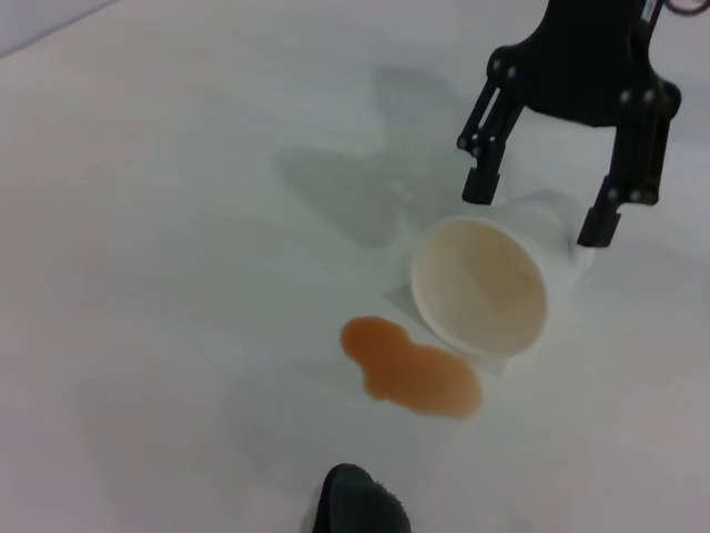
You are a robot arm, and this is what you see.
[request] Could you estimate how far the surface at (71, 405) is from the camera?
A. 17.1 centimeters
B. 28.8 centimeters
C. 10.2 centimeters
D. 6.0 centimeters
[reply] B
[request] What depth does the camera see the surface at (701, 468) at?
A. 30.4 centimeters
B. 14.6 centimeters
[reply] A
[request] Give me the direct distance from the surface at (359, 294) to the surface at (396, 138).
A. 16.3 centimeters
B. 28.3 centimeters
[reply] A
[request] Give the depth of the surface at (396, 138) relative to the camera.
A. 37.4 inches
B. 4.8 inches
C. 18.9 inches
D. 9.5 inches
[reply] C
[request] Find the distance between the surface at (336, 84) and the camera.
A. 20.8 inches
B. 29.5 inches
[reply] A
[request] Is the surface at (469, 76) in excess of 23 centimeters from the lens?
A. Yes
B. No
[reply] A
